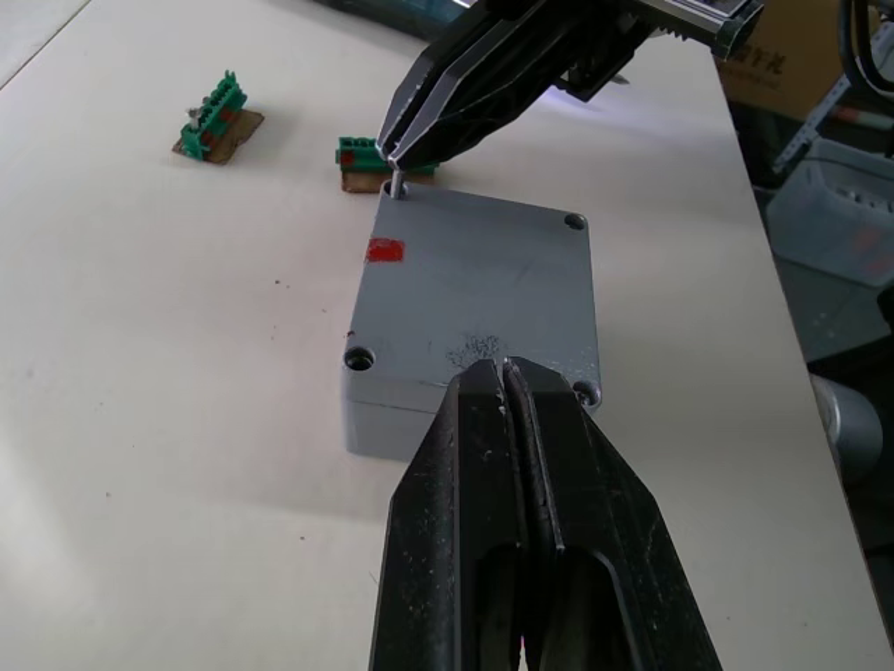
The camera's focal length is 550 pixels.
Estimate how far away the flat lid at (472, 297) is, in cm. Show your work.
Physical span ≈ 7.0 cm
Edge pixels: (358, 297), (592, 297)
Span in the image = 592 - 358 = 234 px
Depth = focal length · physical span / span in the image = 550 · 7.0 / 234 = 16.5 cm
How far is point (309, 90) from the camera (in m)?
0.299
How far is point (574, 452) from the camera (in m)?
0.067
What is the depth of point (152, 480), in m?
0.176
